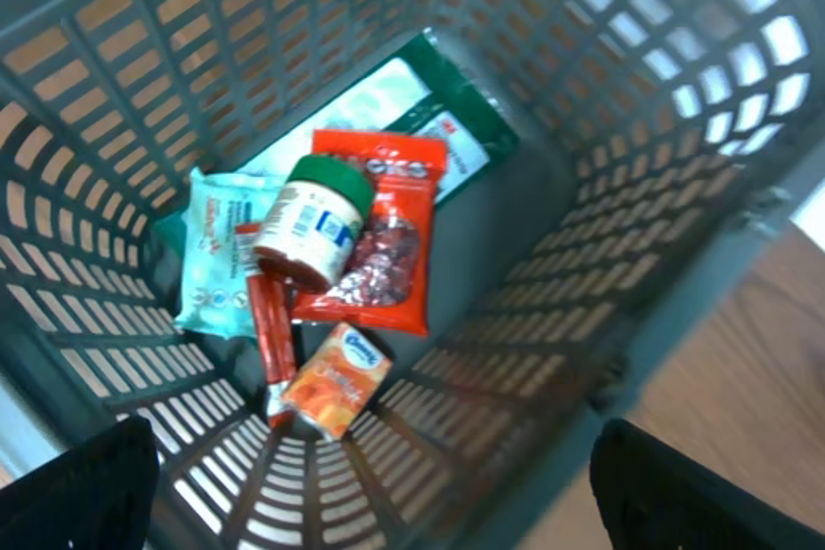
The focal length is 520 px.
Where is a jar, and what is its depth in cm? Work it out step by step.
Location: (319, 212)
Opposite edges: (289, 277), (342, 161)
Apparent size = √((342 - 289)² + (277 - 161)²) = 128 px
Physical size ≈ 9.2 cm
Distance = focal length × physical size / apparent size = 520 × 9.2 / 128 = 37.4 cm
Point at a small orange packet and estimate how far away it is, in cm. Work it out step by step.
Location: (340, 377)
Opposite edges: (307, 420), (369, 343)
Apparent size = √((369 - 307)² + (420 - 343)²) = 99 px
Physical size ≈ 7.4 cm
Distance = focal length × physical size / apparent size = 520 × 7.4 / 99 = 38.9 cm
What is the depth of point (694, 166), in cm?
31.6
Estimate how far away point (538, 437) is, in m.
0.189
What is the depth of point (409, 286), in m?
0.415
